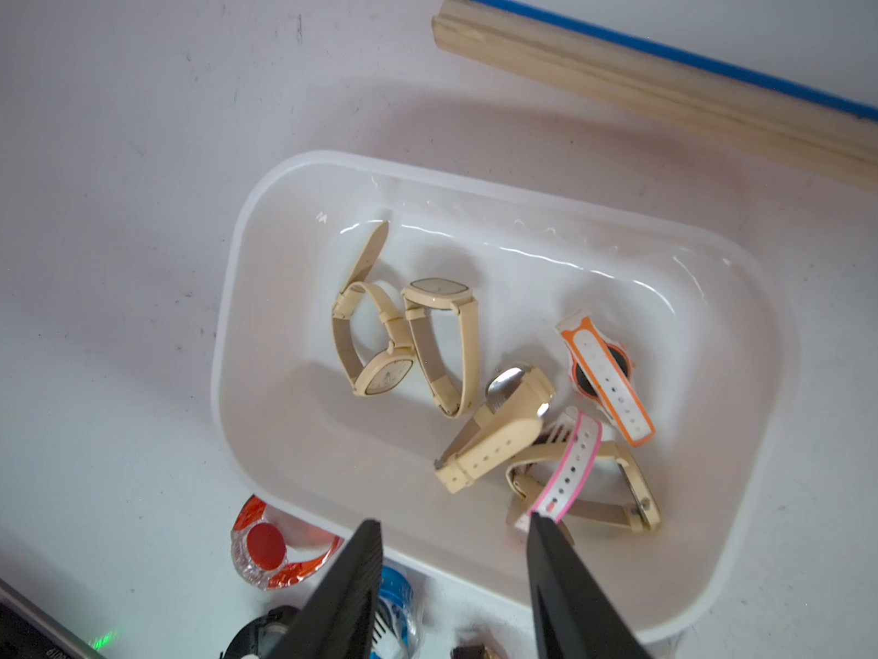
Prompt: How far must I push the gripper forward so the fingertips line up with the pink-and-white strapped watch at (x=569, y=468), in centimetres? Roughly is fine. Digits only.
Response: 6

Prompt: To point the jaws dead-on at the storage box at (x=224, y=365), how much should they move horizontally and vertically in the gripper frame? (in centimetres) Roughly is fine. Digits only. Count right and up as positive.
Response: (-13, -2)

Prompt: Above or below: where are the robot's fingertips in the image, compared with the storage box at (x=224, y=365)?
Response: below

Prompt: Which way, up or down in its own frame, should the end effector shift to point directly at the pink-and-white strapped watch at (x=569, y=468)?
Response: down

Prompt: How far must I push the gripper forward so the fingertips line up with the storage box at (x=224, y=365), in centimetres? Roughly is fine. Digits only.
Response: 11

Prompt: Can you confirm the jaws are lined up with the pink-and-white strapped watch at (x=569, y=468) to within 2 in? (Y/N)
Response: N

